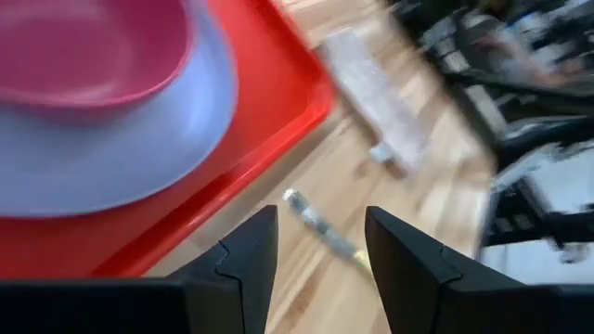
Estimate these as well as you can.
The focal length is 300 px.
1. The gripper should point straight at the tray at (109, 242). How far must it move in each in-plane direction, in meters? Return JSON. Use signs: + is left and up.
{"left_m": 0.145, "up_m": -0.066}
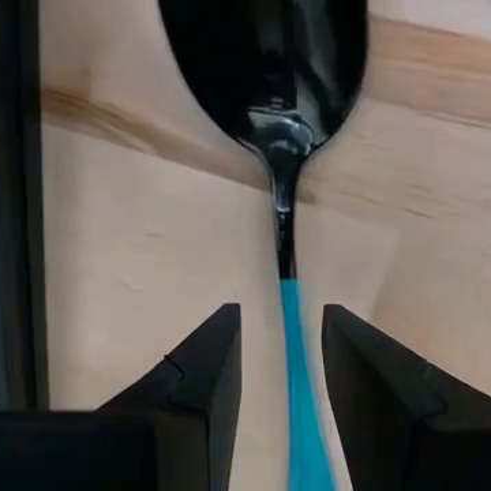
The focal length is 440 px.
2. The gripper should point straight at the teal handle. How far must it move in each in-plane direction, in meters? Return JSON. Use signs: + is left and up.
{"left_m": -0.015, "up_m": -0.071}
